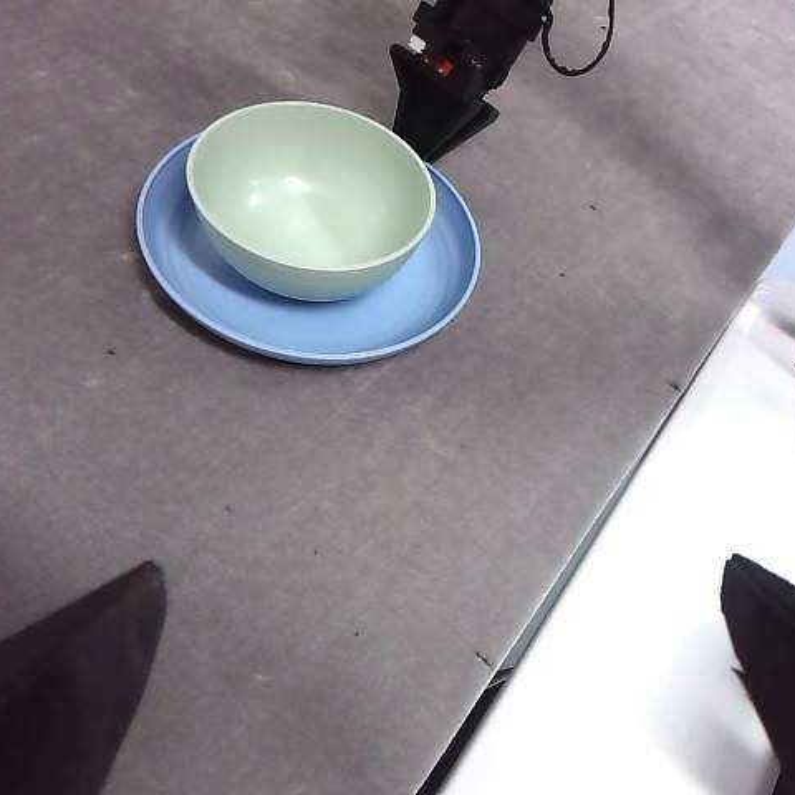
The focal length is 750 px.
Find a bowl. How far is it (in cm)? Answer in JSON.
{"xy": [310, 191], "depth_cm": 47.8}
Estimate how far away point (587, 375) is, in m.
0.465
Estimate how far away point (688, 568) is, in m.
0.404
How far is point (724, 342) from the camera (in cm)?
51.0
